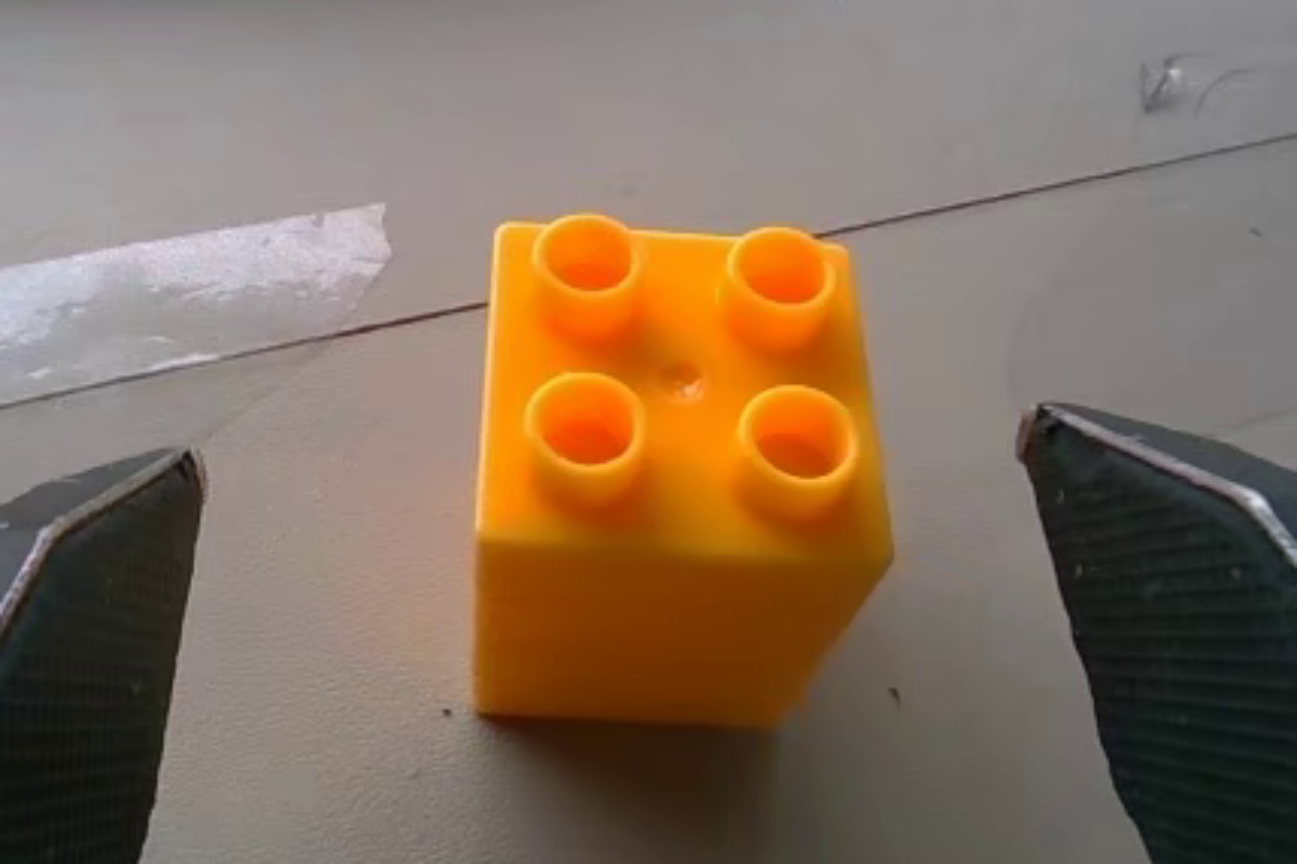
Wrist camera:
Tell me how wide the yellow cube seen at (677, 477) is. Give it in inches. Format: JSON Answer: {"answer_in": 1.2}
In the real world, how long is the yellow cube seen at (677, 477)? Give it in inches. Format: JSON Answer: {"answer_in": 1.8}
